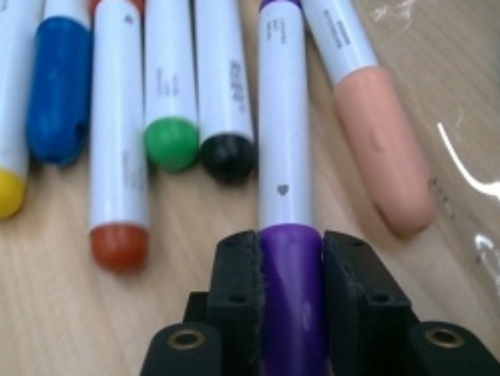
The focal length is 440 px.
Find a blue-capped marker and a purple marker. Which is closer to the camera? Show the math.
Blue-capped marker: at (59, 107), depth ≈ 12.3 cm
Purple marker: at (294, 362), depth ≈ 8.3 cm
Compare the depths: 8.3 < 12.3
Closer: purple marker
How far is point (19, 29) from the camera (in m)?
0.136
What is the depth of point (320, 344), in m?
0.086
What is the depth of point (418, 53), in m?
0.152
